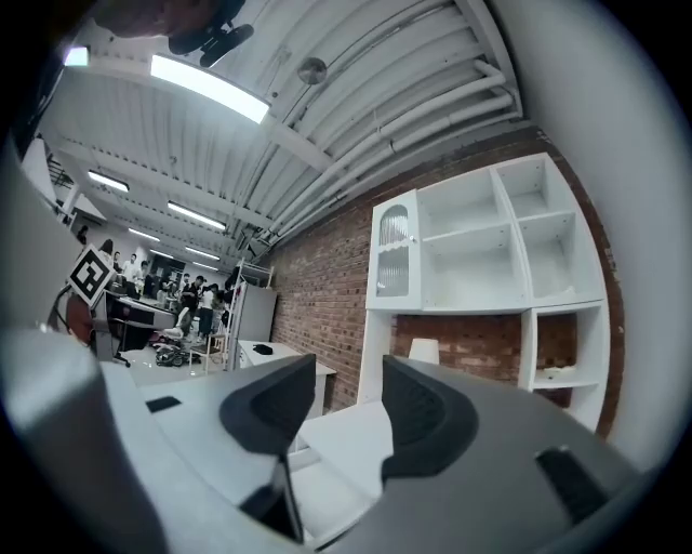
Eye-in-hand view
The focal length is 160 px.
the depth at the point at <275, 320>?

2.50 meters

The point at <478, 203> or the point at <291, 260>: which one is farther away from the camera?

the point at <291, 260>

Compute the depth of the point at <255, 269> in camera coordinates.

2.88 meters

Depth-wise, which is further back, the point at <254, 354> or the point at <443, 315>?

the point at <254, 354>

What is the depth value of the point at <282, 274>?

2.76 meters

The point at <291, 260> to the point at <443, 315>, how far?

2.39 meters

